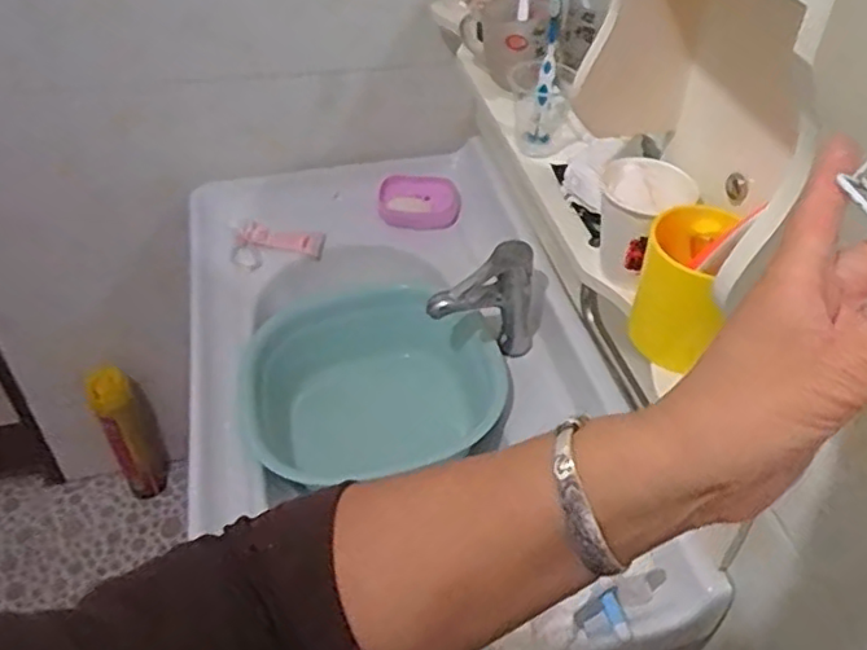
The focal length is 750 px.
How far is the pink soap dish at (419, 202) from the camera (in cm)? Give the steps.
Endpoints: (377, 201), (461, 204)
Actual span ≈ 13.1 cm
Span in pixels = √((461 − 377)² + (204 − 201)²) = 84 px
Distance from the camera = focal length × actual span ÷ span in pixels = 750 × 13.1 ÷ 84 = 117.0 cm
